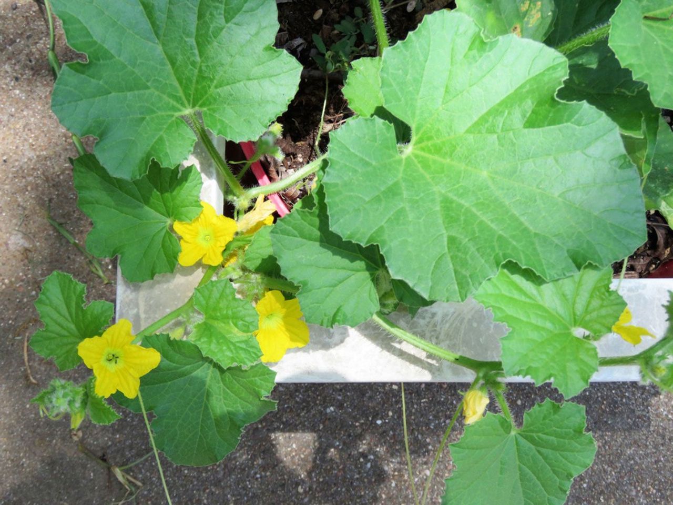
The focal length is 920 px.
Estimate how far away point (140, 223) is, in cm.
54.8
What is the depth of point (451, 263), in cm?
48.0
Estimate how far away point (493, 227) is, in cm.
48.4
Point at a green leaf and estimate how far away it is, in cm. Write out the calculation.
Location: (480, 165)
Opposite edges: (335, 132), (642, 205)
Size in the image = sqrt((642 - 335)^2 + (205 - 132)^2) = 316 px
True size ≈ 16.5 cm
Distance = focal length * true size / size in the image = 920 * 16.5 / 316 = 48.0 cm
